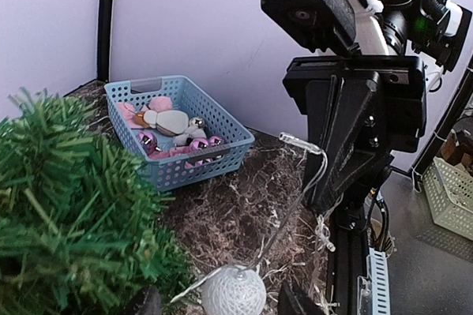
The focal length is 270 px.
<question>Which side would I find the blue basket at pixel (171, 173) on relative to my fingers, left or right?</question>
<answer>left</answer>
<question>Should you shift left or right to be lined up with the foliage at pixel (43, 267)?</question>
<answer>left</answer>
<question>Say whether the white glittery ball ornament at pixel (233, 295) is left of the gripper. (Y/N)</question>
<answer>N.</answer>
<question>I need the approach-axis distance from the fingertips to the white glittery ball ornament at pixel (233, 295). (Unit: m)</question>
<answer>0.055</answer>
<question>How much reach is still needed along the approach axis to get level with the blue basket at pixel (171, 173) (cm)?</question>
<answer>31.9</answer>
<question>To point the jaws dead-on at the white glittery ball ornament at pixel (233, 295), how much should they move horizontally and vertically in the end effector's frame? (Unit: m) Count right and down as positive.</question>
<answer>0.011, 0.074</answer>
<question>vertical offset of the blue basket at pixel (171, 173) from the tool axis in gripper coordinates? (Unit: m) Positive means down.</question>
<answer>0.116</answer>
